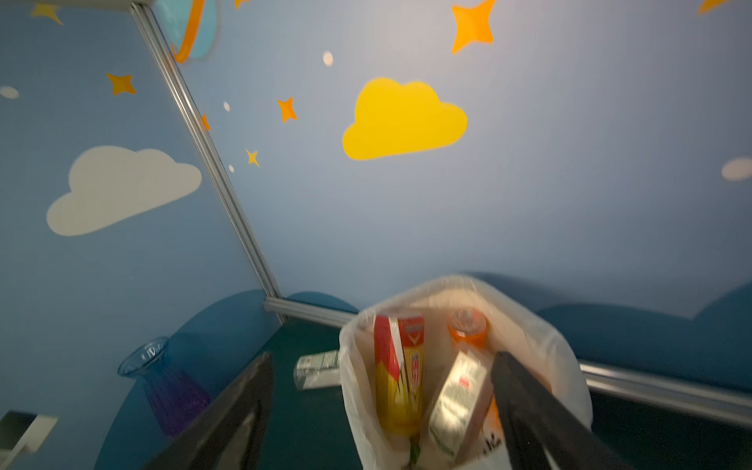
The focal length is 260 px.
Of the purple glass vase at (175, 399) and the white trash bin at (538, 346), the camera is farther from the purple glass vase.
